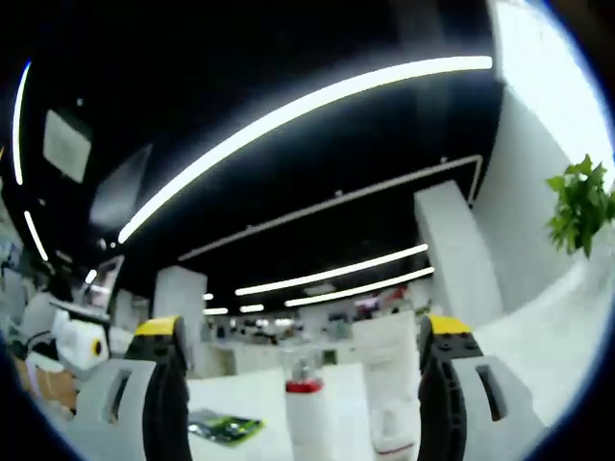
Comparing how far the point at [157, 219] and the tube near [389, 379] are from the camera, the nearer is the tube near [389, 379].
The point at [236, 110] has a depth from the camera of 1.71 m.
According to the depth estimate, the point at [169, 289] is 3.62 m from the camera.
